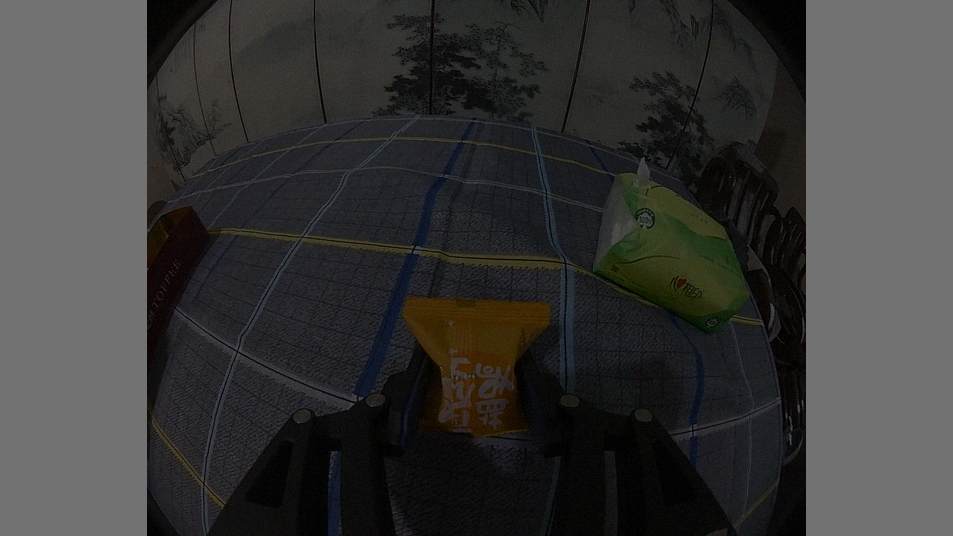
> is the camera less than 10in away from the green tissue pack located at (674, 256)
yes
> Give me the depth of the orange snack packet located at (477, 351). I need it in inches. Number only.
3.7
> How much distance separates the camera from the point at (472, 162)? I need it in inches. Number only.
10.4
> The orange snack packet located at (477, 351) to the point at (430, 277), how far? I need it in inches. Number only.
3.0
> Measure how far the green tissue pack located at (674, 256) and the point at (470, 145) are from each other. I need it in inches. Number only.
10.7
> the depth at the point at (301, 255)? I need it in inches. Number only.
6.5
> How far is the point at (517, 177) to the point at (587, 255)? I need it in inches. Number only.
4.6
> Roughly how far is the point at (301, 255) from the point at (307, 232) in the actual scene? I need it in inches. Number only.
1.1
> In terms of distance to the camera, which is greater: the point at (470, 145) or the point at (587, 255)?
point at (470, 145)
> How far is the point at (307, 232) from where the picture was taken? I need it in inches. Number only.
7.1
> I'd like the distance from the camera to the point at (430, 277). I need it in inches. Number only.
6.3
